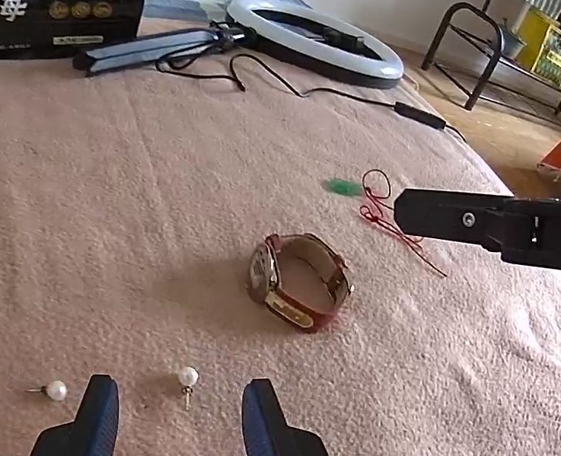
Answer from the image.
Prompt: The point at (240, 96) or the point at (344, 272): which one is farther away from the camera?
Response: the point at (240, 96)

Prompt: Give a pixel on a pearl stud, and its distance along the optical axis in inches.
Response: (188, 377), 7.9 in

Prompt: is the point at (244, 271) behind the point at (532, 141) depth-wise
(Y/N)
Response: N

